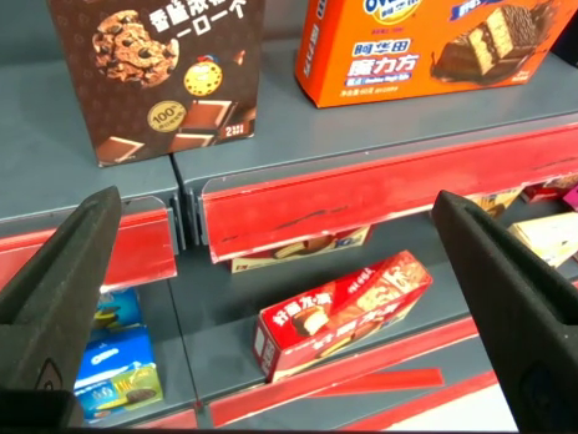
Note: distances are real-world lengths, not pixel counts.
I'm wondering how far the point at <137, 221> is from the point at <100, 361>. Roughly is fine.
28 cm
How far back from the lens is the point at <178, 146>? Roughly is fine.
22 cm
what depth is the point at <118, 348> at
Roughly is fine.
41 cm
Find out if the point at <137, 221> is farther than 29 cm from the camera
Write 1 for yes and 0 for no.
0
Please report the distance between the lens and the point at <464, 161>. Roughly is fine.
26 cm
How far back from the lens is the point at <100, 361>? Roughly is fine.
40 cm
